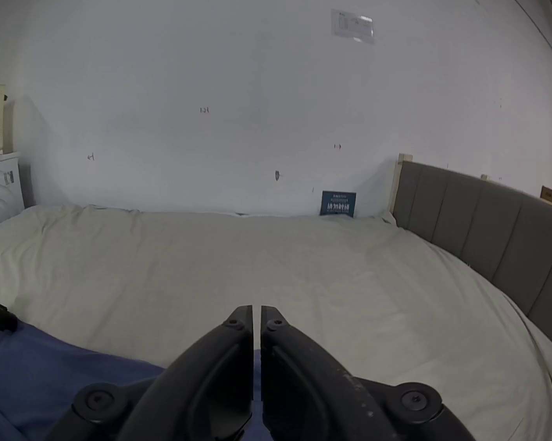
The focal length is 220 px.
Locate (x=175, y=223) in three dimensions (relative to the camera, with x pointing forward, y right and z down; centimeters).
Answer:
(79.4, -38.4, 1.5)

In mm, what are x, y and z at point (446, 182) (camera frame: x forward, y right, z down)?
(635, 609, -129)

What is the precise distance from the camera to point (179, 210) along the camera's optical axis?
0.995 metres

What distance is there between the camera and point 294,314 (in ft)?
1.351

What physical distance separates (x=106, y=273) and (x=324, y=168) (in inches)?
36.79

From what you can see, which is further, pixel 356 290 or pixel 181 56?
pixel 181 56

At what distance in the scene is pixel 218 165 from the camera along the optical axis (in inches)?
37.25

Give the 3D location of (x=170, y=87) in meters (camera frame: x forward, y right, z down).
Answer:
(0.799, -0.468, -0.598)

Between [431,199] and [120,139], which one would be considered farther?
[120,139]

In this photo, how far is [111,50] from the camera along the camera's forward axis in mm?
675

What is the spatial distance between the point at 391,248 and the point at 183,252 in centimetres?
66.4

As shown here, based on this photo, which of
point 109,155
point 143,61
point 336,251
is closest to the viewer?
point 336,251

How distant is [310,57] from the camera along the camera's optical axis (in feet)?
2.673

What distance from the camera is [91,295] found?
0.356 metres

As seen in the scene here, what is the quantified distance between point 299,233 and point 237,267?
31.8cm

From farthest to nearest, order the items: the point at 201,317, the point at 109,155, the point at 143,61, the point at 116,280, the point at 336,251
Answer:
the point at 109,155 > the point at 143,61 > the point at 336,251 > the point at 116,280 > the point at 201,317

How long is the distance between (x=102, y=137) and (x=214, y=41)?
717 mm

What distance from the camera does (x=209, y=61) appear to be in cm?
78.2

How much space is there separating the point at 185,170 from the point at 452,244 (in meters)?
1.100

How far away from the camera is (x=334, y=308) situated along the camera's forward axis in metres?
0.429

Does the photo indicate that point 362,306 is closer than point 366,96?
Yes

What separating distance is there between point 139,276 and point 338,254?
21.78 inches

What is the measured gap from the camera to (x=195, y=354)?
0.065m
